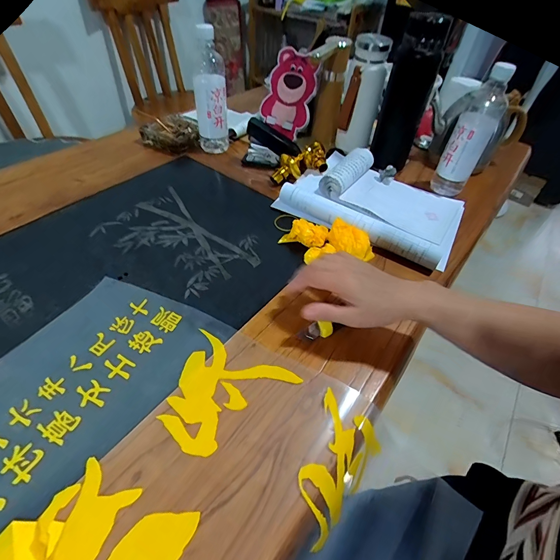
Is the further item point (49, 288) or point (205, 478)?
point (49, 288)

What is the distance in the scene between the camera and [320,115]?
0.772 m

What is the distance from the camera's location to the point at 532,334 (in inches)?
12.90

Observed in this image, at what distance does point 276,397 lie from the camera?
0.355 m

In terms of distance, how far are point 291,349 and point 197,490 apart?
17.3 centimetres

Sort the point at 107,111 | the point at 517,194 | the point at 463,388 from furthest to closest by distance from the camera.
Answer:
the point at 517,194, the point at 107,111, the point at 463,388

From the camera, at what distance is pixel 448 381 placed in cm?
109.3

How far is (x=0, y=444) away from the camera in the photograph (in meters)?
0.315

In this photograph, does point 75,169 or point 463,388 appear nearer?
point 75,169

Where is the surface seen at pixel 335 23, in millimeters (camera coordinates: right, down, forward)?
(271, -1267, 1593)

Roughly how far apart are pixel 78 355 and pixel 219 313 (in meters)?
0.172

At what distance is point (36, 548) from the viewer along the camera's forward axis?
0.260m

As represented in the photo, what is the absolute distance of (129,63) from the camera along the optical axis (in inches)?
56.69

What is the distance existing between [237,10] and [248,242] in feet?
5.681

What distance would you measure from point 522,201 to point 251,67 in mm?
1876

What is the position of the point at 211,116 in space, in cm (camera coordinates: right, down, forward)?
(-14.3, -34.1, 67.6)

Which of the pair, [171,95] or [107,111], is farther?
[171,95]

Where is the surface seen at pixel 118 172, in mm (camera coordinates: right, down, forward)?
(-328, -218, 656)

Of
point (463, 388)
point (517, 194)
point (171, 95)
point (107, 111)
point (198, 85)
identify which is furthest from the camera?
point (517, 194)

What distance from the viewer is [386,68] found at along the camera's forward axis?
2.142 ft

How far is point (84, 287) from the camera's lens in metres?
0.462

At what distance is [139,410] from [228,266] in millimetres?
233

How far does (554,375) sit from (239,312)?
0.351 metres
